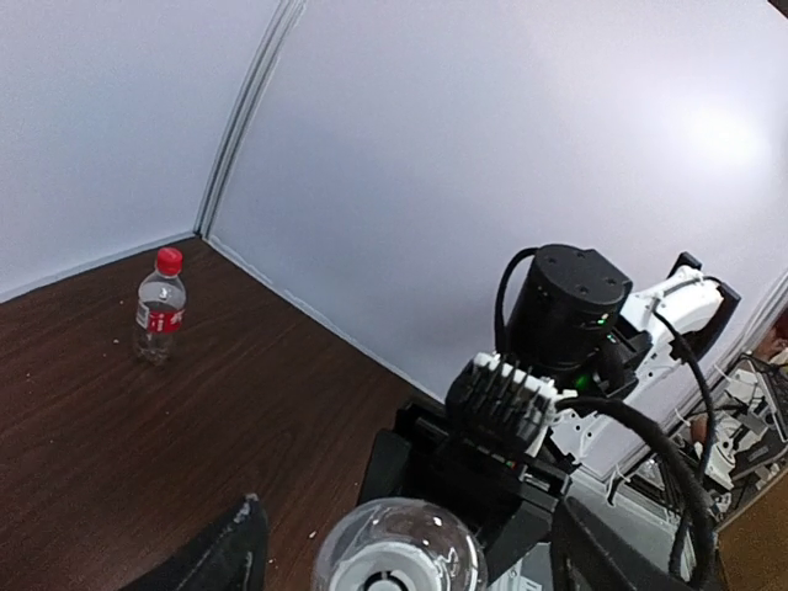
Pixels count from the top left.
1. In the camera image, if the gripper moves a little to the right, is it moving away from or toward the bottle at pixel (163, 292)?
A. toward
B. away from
B
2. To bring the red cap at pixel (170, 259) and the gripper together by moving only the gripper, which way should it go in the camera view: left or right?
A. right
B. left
B
